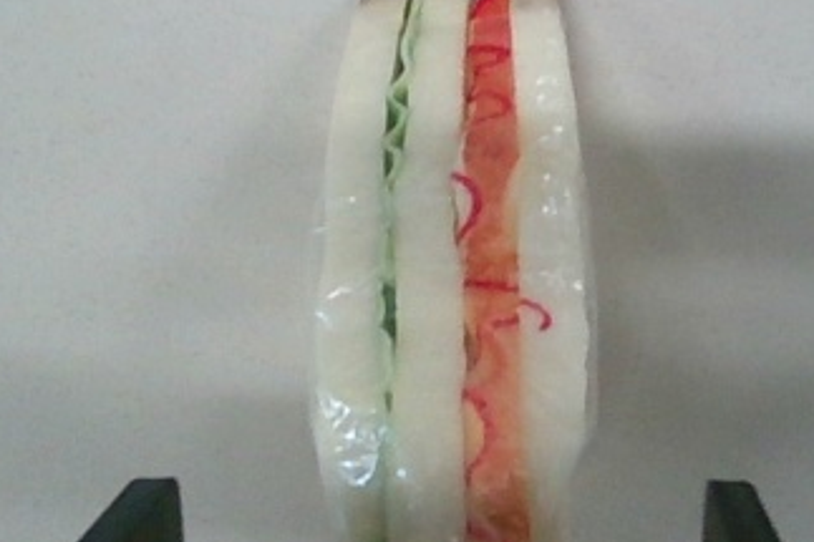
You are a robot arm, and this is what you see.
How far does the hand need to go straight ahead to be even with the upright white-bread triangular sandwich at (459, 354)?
1.1 centimeters
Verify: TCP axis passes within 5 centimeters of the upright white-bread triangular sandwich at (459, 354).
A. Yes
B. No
A
